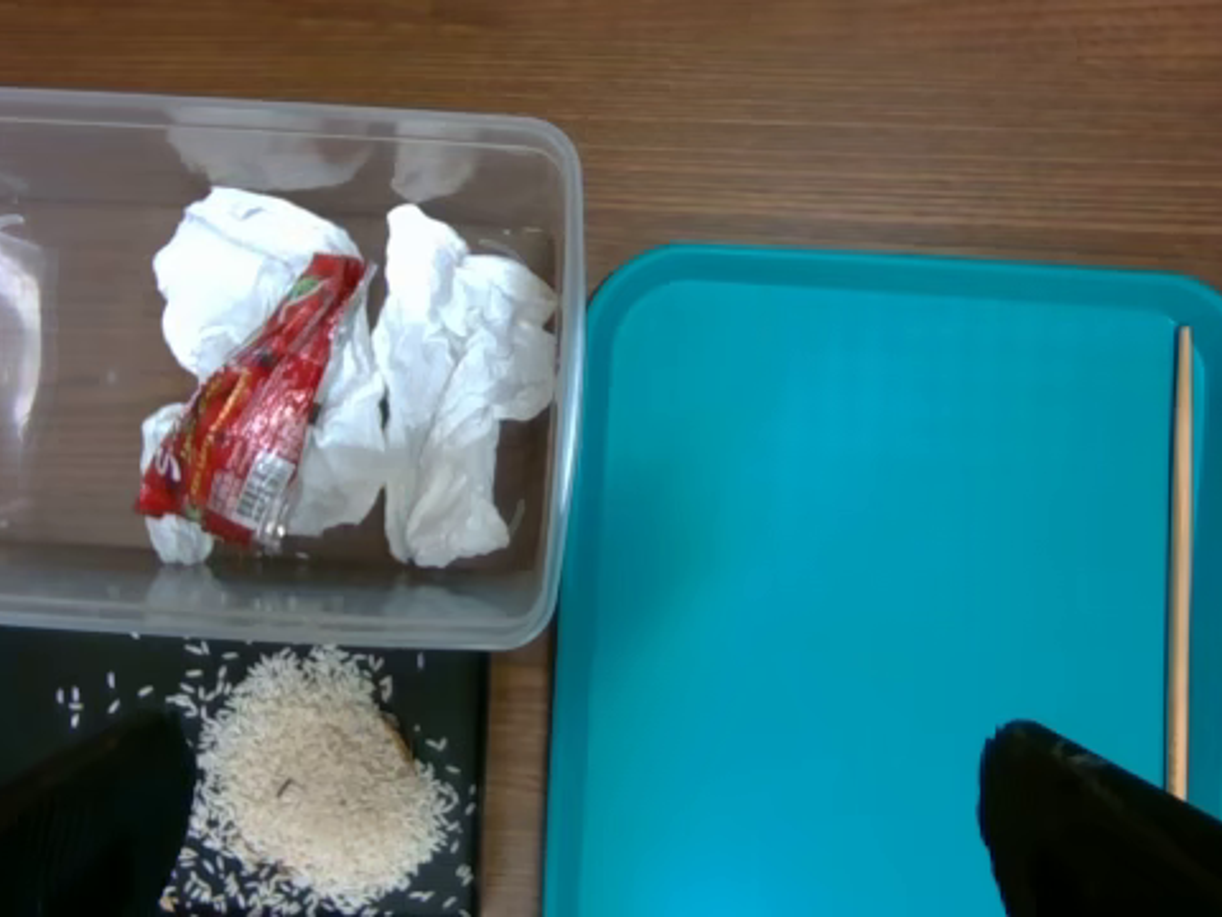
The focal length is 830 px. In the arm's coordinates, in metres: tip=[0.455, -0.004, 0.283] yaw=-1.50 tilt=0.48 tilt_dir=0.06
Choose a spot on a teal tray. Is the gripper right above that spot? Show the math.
Teal tray: pixel (861, 587)
Where the gripper would land: (583, 547)
Offset right in the image ≈ 0.127 m
Offset up in the image ≈ -0.018 m
Image right, in the arm's axes = (cos(yaw), sin(yaw)) = (cos(-1.50), sin(-1.50)) = (0.071, -0.997)
Image up, in the arm's axes = (-sin(yaw), cos(yaw)) = (0.997, 0.071)
Move = offset right · image right + offset up · image up = 0.127 · (0.071, -0.997) + (-0.018) · (0.997, 0.071) = (-0.009, -0.128) m
Goal = tip + move = (0.455, -0.004) + (-0.009, -0.128) = (0.446, -0.132) m
Length of the move = √((-0.009)² + (-0.128)²) = 0.128 m
Lined up (within 0.02 m)? 0.128 ≥ 0.02, so no
